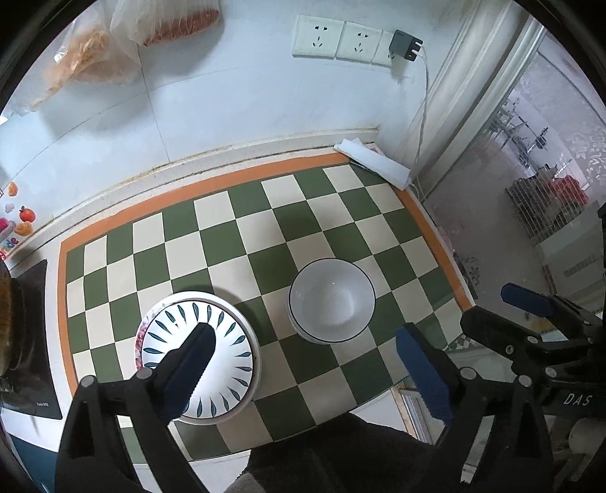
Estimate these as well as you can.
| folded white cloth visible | 1. |
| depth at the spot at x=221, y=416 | 0.26 m. |
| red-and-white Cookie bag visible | 0. |
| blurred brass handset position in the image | Not in view. |
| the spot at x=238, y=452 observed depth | 0.27 m. |
